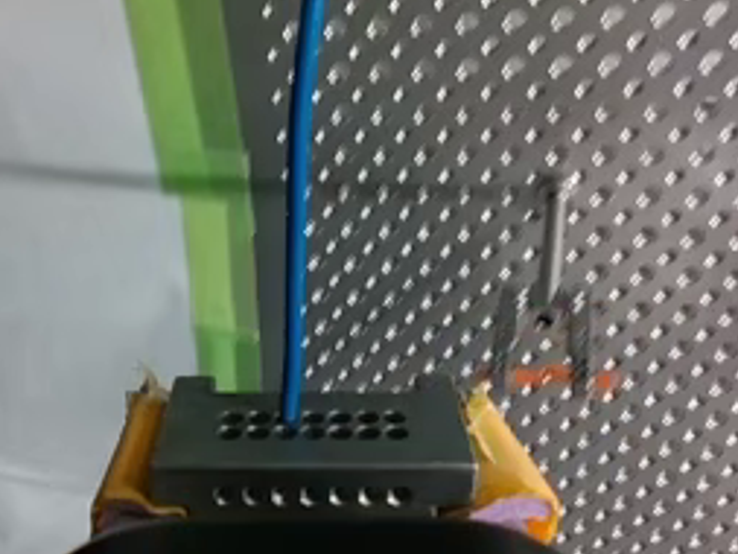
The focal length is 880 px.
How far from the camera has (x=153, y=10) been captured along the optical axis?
0.420 meters

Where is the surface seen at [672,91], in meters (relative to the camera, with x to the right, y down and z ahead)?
(0.128, -0.078, 0.389)

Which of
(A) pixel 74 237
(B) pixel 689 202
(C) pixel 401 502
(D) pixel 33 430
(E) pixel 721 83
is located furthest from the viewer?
(D) pixel 33 430

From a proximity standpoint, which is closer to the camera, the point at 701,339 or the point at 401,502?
the point at 401,502

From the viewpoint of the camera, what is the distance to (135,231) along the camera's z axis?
0.482 m

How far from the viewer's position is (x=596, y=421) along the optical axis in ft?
1.547

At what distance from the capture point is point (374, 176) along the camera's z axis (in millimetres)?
435

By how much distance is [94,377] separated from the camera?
54.4 cm

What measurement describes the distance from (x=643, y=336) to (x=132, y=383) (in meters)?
0.299

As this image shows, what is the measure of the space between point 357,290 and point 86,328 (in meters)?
0.179

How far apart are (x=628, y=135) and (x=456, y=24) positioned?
9.1 cm

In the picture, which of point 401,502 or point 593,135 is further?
point 593,135

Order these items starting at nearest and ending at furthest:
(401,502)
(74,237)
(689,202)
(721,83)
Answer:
(401,502) → (721,83) → (689,202) → (74,237)

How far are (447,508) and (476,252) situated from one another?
0.334 meters

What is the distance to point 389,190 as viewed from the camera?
1.434 feet

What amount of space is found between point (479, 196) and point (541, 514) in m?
0.321

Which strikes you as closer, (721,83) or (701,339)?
(721,83)

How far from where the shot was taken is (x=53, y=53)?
44.4 cm

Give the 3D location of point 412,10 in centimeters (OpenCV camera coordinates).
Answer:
(1.9, -11.8, 39.5)

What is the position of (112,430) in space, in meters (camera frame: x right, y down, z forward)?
(-0.168, 0.100, 0.562)

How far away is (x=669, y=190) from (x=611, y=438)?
0.140 m

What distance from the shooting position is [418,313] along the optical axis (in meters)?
0.464

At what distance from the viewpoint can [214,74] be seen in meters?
0.428
